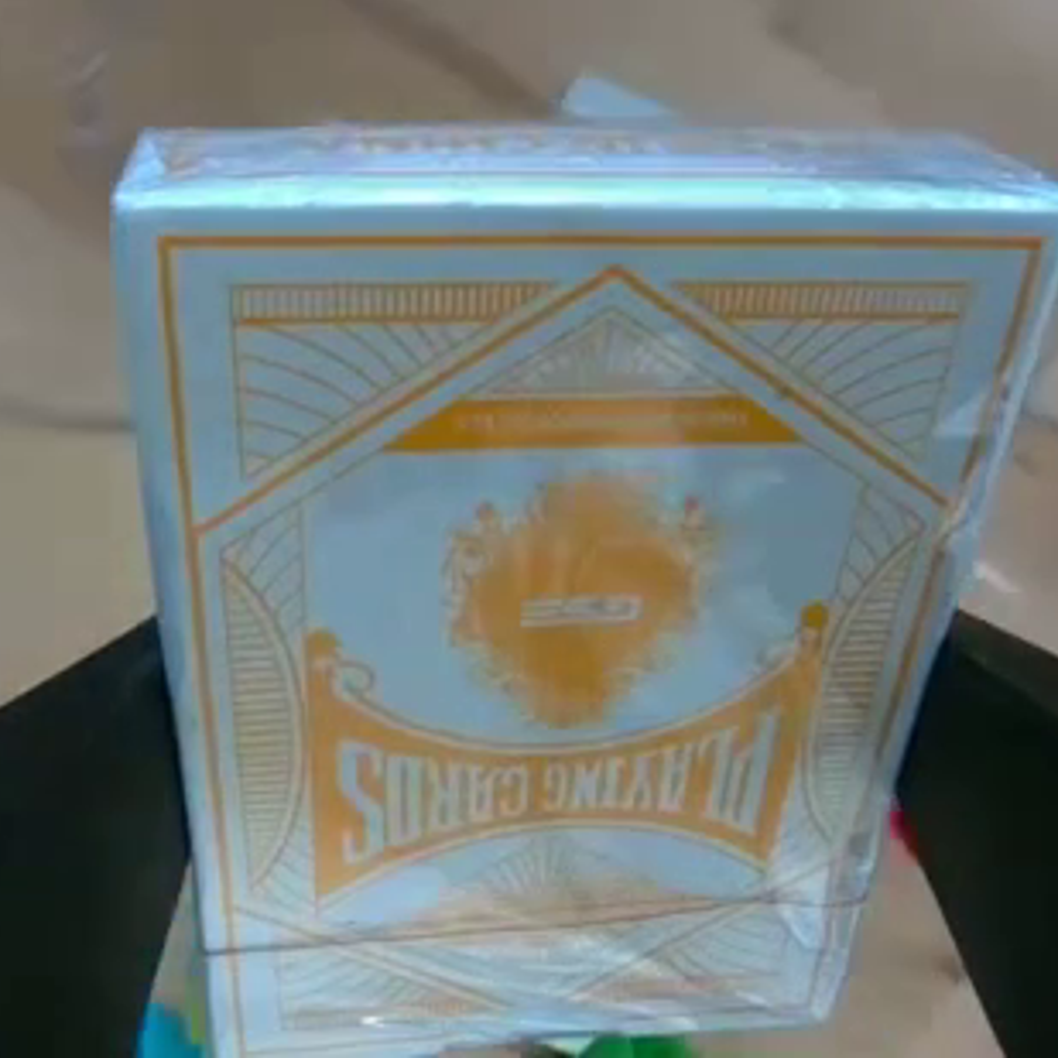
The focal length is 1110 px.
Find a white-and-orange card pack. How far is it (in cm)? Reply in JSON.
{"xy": [580, 374], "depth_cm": 7.6}
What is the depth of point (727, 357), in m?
0.077
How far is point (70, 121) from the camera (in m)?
0.218
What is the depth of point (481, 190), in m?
0.070
